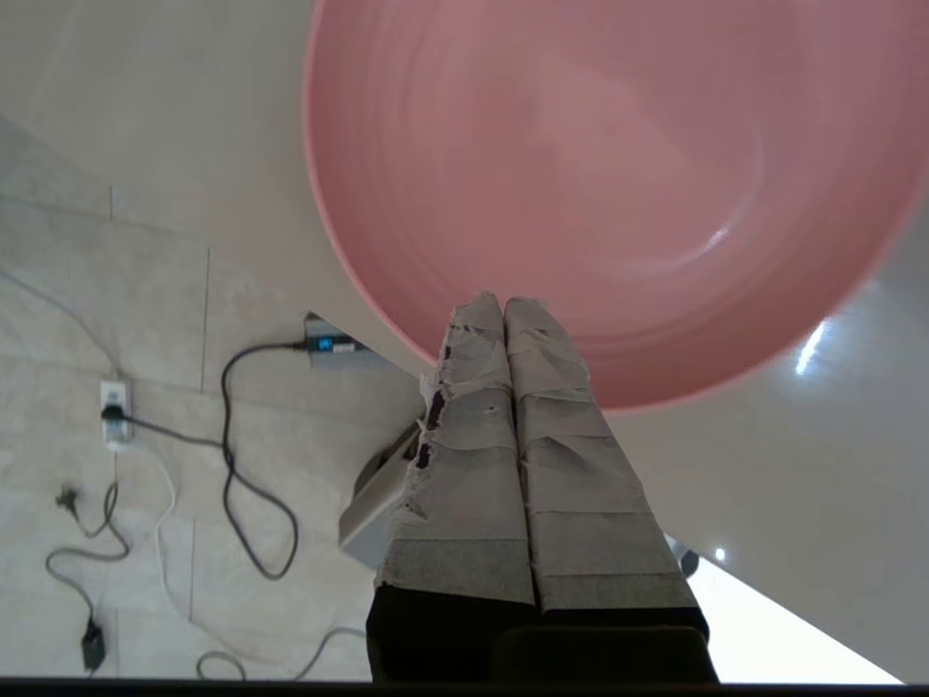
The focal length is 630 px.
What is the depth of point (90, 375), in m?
1.286
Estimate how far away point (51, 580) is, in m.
1.521
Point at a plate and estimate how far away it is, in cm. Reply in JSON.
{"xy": [633, 183], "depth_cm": 22.9}
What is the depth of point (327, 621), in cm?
155.7
